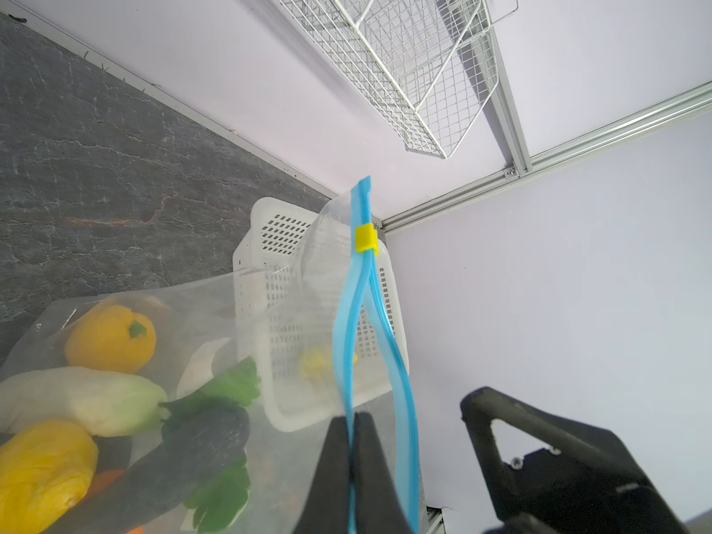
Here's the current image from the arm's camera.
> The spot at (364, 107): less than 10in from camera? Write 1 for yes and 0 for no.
0
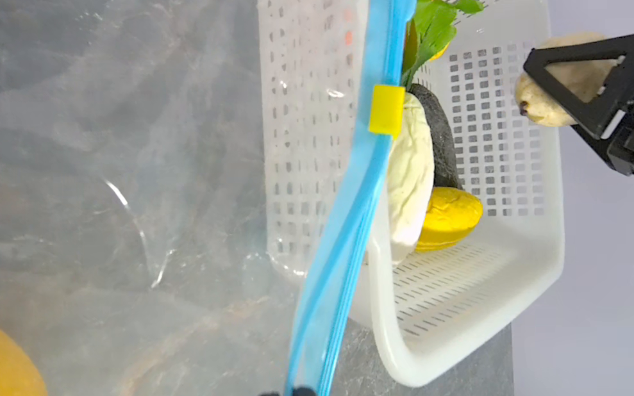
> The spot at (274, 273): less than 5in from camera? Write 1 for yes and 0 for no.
0
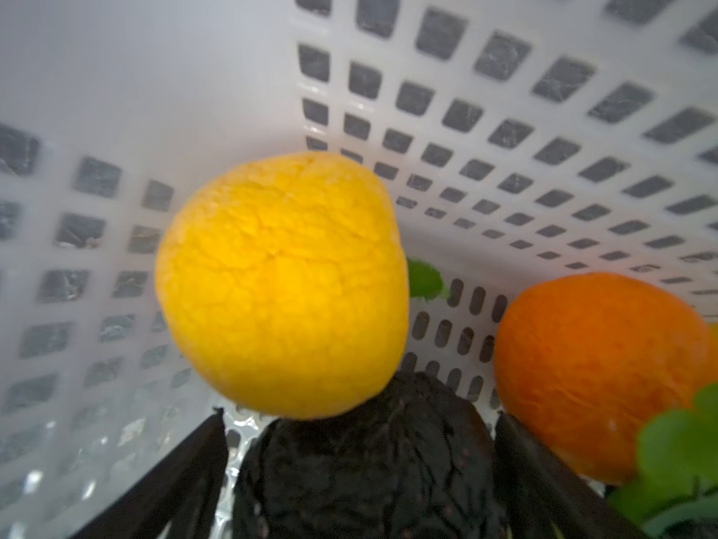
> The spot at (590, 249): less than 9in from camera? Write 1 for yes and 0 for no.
1
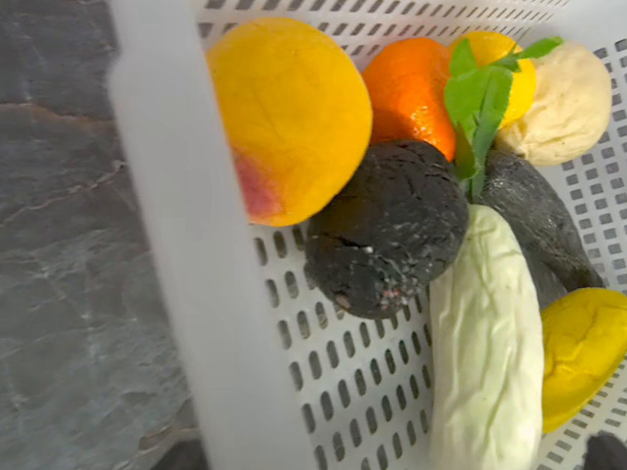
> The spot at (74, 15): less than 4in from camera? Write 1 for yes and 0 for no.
0
